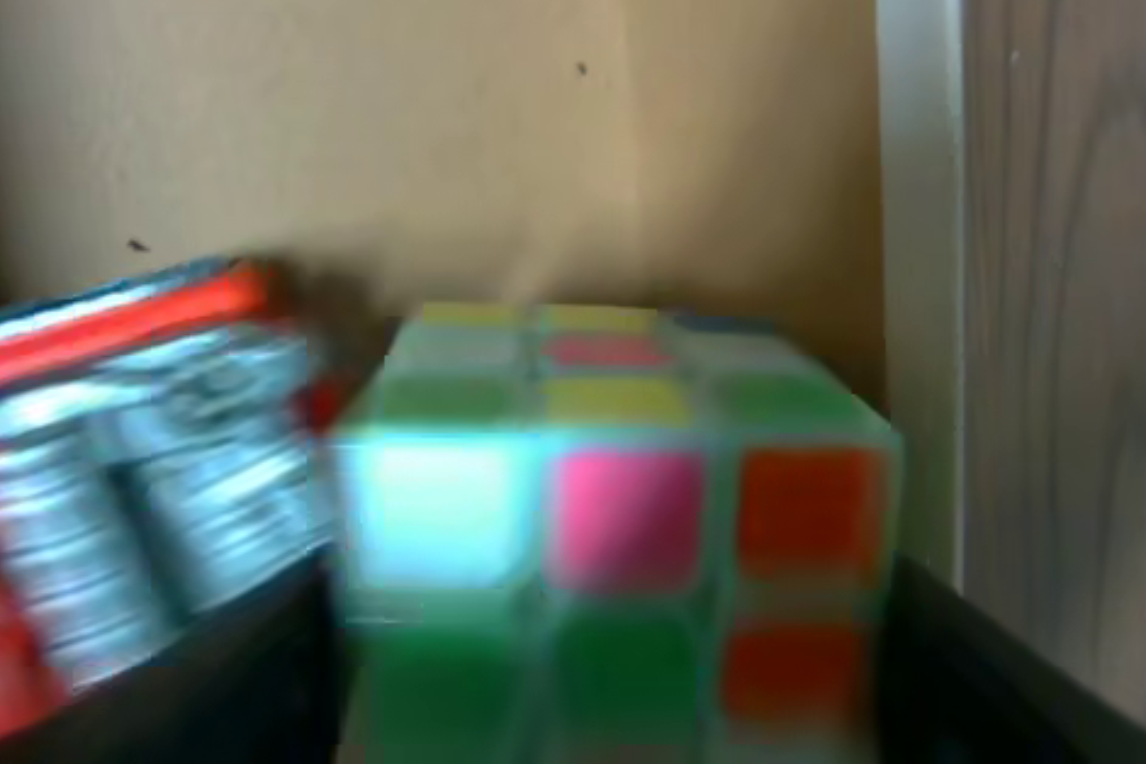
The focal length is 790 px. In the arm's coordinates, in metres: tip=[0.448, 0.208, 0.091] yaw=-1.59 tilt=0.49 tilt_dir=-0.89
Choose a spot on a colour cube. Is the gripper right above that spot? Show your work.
Colour cube: at (619, 524)
Going straight down, the gripper lands at: (609, 612)
Error right in the picture ≈ -0.003 m
Error up in the picture ≈ 0.017 m
Picture right, in the arm's axes = (cos(yaw), sin(yaw)) = (cos(-1.59), sin(-1.59)) = (-0.019, -1.000)
Picture up, in the arm's axes = (-sin(yaw), cos(yaw)) = (1.000, -0.019)
Move = error right · picture right + error up · picture up = -0.003 · (-0.019, -1.000) + 0.017 · (1.000, -0.019) = (0.017, 0.003) m
Goal = tip + move = (0.448, 0.208) + (0.017, 0.003) = (0.465, 0.211) m
Distance to move = √(0.017² + 0.003²) = 0.017 m
Lined up (within 0.02 m)? 0.017 < 0.02, so yes
